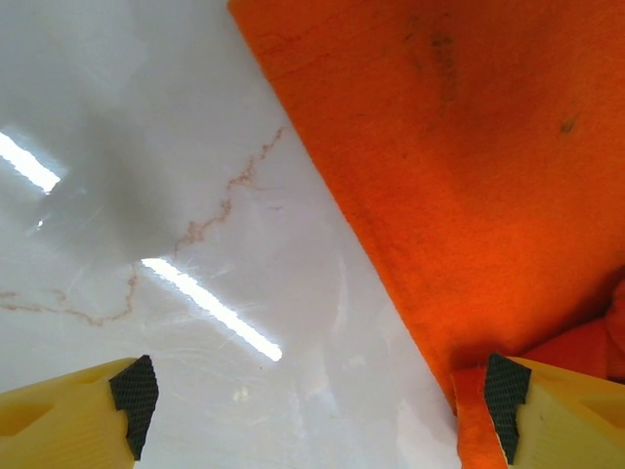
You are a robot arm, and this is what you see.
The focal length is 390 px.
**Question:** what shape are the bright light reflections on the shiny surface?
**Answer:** they're long, thin straight streaks.

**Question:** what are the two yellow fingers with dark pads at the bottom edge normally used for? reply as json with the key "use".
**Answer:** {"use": "gripping and picking things up"}

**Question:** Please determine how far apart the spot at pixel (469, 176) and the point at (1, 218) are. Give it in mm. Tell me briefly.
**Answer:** I get 138 millimetres.

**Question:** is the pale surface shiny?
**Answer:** yes, it's shiny

